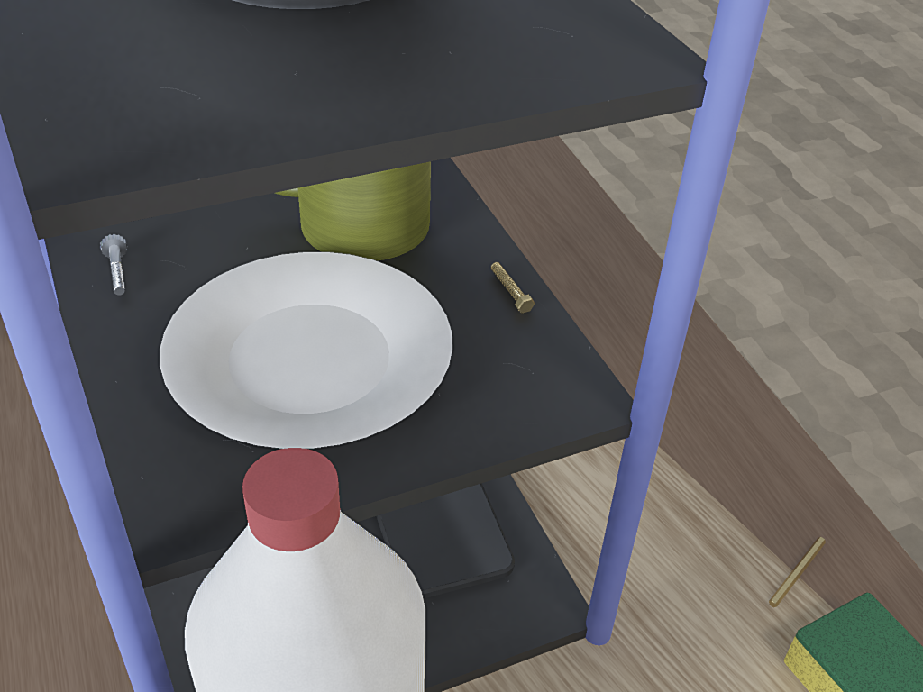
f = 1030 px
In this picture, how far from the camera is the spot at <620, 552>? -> 0.573 metres
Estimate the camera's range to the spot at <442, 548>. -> 0.665 metres
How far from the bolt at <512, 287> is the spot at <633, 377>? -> 0.274 metres
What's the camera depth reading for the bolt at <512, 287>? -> 0.571 metres
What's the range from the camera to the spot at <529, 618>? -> 0.638 metres
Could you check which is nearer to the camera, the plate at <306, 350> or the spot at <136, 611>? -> the spot at <136, 611>
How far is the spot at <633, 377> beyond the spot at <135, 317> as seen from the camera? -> 0.264 metres
